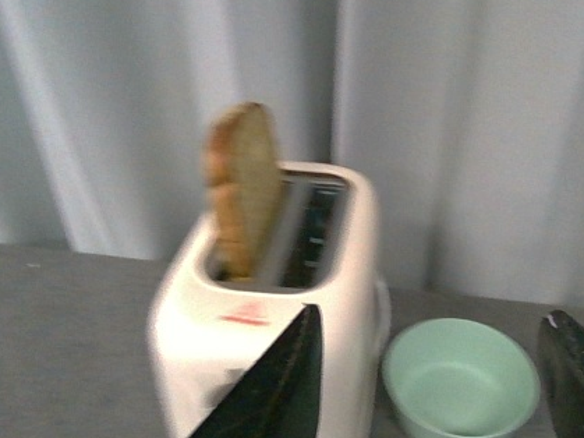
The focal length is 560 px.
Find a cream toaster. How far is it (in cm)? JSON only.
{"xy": [212, 324], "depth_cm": 31.4}
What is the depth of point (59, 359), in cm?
50.0
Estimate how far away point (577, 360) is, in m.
0.083
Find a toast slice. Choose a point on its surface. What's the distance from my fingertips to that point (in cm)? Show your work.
Where the fingertips would meet: pixel (426, 327), depth ≈ 10.2 cm
Toast slice: pixel (243, 175), depth ≈ 36.5 cm
Forward = object depth − fingertip depth = 36.5 − 10.2 = 26.3 cm
Right of the fingertips ≈ -9.7 cm
Down from the fingertips ≈ -4.4 cm
Distance = √(forward² + right² + down²) = √(26.3² + (-9.7)² + (-4.4)²) = 28.4 cm
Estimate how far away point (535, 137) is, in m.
0.490
